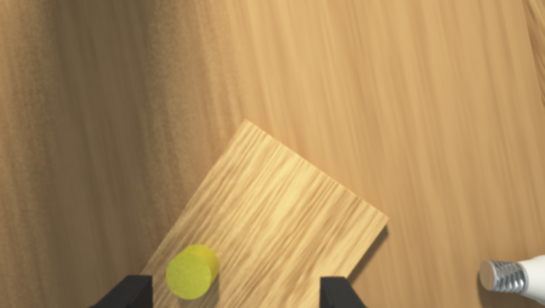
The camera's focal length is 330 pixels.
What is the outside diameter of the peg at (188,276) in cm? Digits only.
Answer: 2.1
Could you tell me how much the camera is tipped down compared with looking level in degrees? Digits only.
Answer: 85
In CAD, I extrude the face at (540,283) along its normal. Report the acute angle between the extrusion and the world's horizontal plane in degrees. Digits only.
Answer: 72
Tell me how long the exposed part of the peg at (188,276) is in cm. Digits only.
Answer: 1.4
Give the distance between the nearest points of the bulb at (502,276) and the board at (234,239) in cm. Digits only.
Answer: 4.8
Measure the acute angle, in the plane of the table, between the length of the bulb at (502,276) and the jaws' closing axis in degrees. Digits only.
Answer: 3
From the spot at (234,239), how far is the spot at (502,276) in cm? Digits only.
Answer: 12.3
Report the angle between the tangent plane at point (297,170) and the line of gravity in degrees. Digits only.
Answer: 90
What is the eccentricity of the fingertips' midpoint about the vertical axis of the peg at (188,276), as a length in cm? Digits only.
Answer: 2.8
